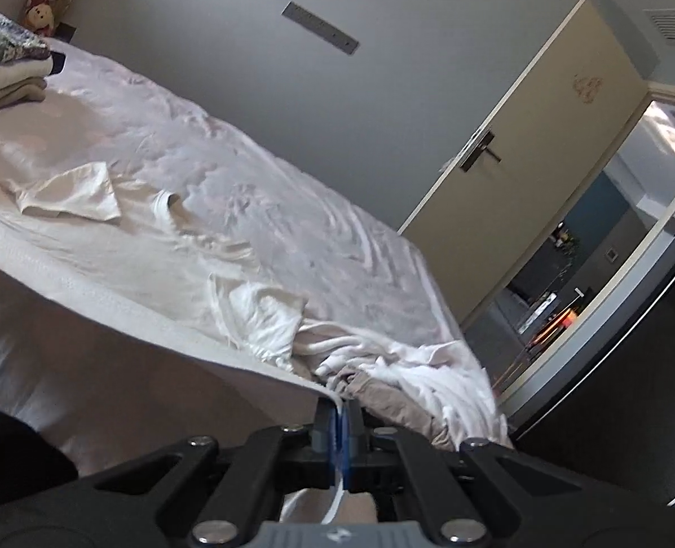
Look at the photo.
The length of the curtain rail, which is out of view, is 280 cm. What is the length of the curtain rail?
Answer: The curtain rail is 280 cm long.
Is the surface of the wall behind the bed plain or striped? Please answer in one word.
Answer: Plain
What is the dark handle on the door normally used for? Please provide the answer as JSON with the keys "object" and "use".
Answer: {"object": "door handle", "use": "opening and closing the door"}
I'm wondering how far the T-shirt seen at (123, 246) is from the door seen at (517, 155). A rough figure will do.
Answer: 2.1 metres
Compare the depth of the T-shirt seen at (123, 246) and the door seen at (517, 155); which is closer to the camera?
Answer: the T-shirt
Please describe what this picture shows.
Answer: The picture shows a tilted view of a bedroom in which pale clothing lies on a bed, with an open door to the right and a black gripper in the foreground.
